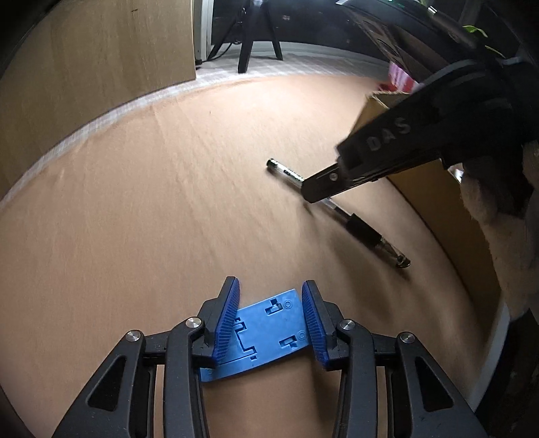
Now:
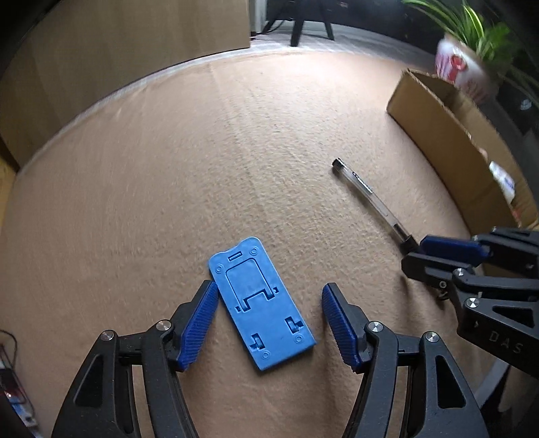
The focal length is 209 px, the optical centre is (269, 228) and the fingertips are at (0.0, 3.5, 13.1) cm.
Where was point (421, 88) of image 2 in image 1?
[386, 110]
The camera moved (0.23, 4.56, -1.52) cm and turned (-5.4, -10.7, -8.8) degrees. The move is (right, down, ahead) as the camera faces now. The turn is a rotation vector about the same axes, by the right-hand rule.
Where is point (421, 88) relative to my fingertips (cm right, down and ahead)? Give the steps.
Match in image 1: (386, 110)
Lens distortion: too large to triangulate
Depth by eye ~ 14.4 cm
Right of the camera ~ 17.0 cm
Down from the camera ~ -15.6 cm
From the fingertips = (right, down, depth) - fingertips = (17.0, -15.6, 14.4) - (0.0, 3.5, 13.1) = (17.0, -19.1, 1.3) cm
Between the fingers? no
